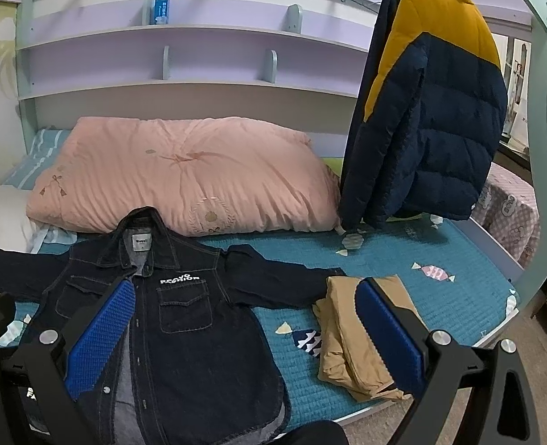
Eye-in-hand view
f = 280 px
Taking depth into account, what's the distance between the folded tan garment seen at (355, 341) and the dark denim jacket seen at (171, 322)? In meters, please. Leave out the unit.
0.367
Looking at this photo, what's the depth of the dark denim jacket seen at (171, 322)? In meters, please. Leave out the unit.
0.531
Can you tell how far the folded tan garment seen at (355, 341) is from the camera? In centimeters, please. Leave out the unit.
41.8
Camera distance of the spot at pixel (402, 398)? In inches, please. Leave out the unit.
14.7
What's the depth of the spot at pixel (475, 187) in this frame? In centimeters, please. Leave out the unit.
63.4
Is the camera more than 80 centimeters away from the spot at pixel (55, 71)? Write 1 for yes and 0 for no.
1
